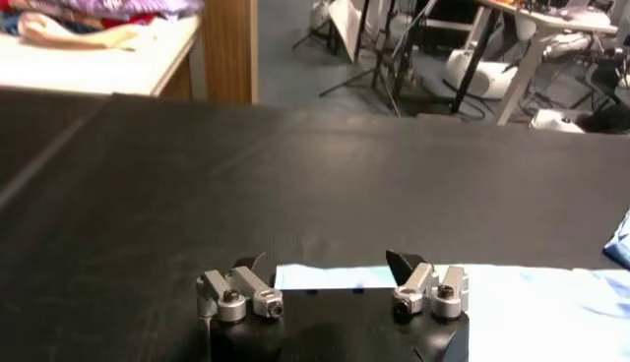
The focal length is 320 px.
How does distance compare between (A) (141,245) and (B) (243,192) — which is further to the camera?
(B) (243,192)

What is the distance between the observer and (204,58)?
90.2cm

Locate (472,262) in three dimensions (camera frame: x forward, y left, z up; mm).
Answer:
(268, -131, -66)

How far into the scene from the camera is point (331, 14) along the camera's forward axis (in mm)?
2728

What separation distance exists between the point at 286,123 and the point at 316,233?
17.2 cm

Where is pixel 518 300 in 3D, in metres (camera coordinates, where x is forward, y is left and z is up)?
(0.255, -0.161, -0.094)

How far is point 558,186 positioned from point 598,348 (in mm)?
200

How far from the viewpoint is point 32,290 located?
0.662ft

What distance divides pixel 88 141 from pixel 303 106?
1888 millimetres

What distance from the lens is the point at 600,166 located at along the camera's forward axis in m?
0.409

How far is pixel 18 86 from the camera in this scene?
38.9cm

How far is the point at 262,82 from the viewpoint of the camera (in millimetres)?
2380

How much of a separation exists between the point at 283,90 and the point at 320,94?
0.261 meters

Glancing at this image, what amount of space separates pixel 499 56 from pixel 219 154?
2962mm

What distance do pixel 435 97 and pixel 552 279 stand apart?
2.385 metres

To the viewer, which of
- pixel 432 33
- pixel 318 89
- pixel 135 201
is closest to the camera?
pixel 135 201

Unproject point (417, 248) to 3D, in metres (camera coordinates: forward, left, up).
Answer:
(0.272, -0.086, -0.056)

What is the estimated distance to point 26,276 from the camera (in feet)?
0.682

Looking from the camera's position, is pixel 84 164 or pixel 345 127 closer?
pixel 84 164

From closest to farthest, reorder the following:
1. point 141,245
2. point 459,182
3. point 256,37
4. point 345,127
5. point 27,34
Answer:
point 141,245, point 459,182, point 345,127, point 27,34, point 256,37

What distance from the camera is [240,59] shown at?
81.8 centimetres

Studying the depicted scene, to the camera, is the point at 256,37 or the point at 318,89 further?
the point at 318,89

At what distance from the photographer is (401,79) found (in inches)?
82.33
